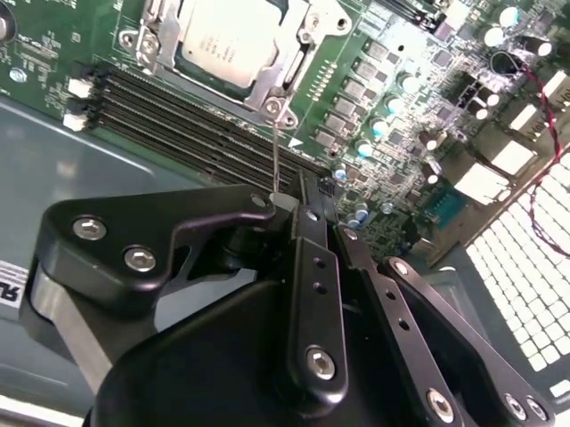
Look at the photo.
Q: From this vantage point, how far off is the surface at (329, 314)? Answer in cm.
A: 7.7 centimeters, roughly.
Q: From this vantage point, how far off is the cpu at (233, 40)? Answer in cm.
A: 17.3 centimeters, roughly.
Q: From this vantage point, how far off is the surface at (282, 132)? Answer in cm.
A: 20.7 centimeters, roughly.
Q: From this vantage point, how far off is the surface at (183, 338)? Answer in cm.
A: 6.5 centimeters, roughly.
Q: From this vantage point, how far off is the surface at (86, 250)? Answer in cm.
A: 6.7 centimeters, roughly.
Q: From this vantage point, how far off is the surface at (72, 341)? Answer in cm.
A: 6.9 centimeters, roughly.
